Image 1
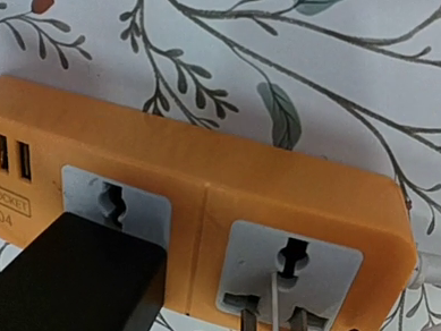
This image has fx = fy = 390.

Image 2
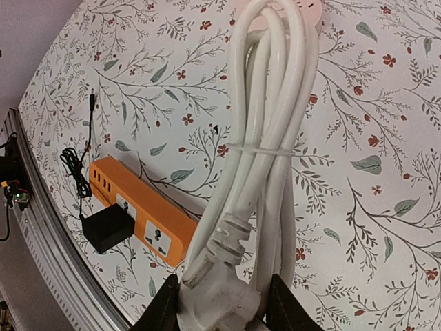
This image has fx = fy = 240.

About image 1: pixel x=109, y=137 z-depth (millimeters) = 102
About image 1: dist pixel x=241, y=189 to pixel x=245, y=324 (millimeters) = 38
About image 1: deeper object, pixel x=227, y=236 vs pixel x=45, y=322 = pixel x=227, y=236
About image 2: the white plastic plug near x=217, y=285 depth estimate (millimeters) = 73
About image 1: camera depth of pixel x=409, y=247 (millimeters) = 85
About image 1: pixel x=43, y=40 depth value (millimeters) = 123
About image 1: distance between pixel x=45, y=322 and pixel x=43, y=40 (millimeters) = 95
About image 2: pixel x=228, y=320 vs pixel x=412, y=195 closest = pixel x=228, y=320
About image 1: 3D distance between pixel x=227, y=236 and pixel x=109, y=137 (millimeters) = 41
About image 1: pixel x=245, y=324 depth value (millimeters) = 99
